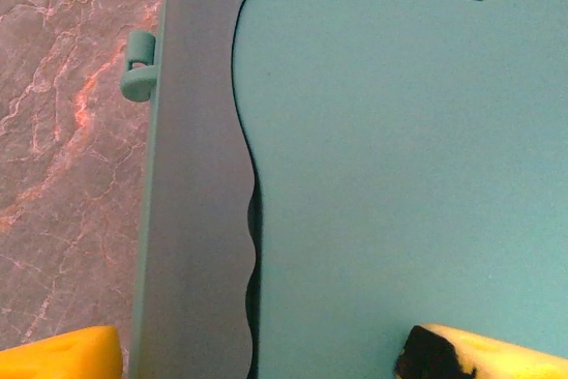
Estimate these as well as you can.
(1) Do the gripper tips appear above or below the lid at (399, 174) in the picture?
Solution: The gripper tips appear below the lid at (399, 174) in the picture.
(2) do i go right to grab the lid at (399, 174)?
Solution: yes
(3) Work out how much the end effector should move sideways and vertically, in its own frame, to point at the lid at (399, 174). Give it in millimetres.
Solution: Move the gripper 31 millimetres to the right and 35 millimetres up.
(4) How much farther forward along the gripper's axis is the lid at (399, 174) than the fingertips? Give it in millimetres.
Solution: Looks like 18 millimetres.
